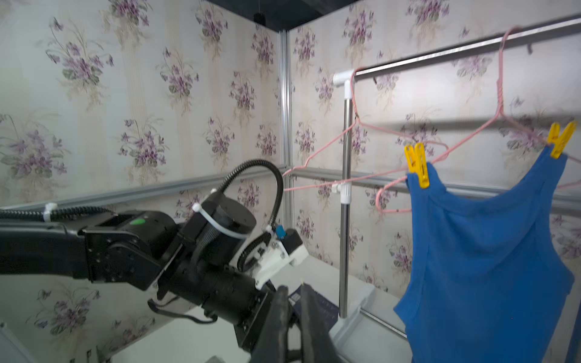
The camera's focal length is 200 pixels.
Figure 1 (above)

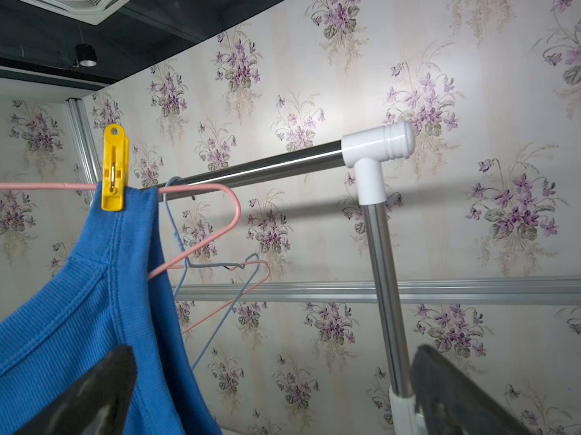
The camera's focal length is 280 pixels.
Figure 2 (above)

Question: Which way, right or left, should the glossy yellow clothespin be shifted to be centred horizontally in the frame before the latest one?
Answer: left

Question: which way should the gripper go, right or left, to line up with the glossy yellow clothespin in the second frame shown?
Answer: left

